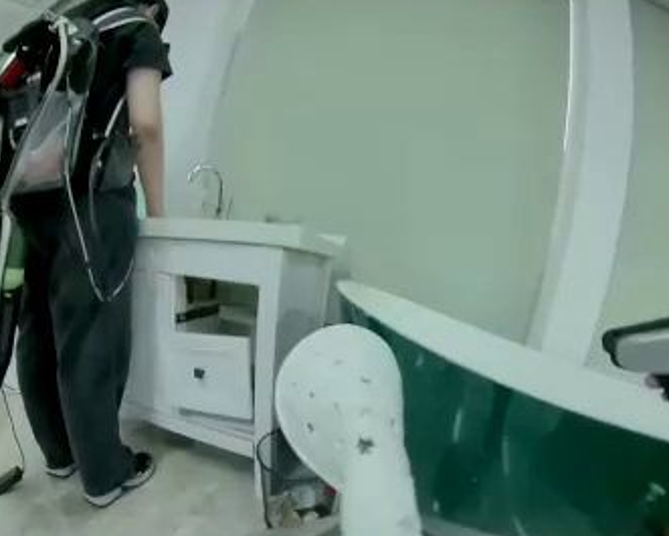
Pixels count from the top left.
far object point x=98, y=371 vs point x=255, y=128 ... point x=255, y=128
camera range to point x=180, y=395 (centimetres) ... 80
farther from camera (point x=461, y=320 vs point x=217, y=454) ... point x=461, y=320
